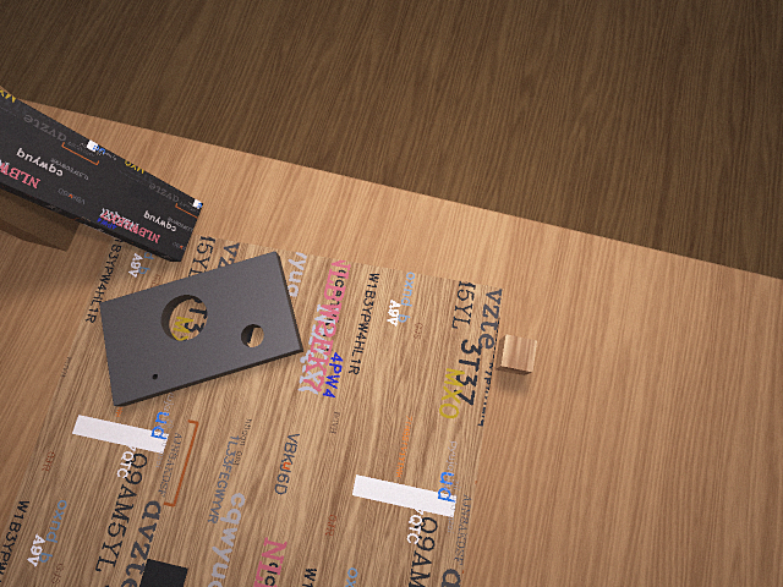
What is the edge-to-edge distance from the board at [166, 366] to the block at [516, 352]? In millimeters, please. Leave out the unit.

183

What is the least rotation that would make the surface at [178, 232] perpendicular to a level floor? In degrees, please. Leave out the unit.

34

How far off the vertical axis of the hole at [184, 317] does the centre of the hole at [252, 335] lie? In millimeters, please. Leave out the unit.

70

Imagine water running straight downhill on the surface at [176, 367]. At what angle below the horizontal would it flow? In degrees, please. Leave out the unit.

0

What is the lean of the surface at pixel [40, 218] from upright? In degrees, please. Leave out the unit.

0

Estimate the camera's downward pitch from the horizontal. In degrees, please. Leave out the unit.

75

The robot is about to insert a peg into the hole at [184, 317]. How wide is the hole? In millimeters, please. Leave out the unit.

45

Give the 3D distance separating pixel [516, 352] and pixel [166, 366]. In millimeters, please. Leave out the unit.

321

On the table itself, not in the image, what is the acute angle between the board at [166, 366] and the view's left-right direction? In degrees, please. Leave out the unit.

17

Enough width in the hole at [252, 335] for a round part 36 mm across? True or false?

False.

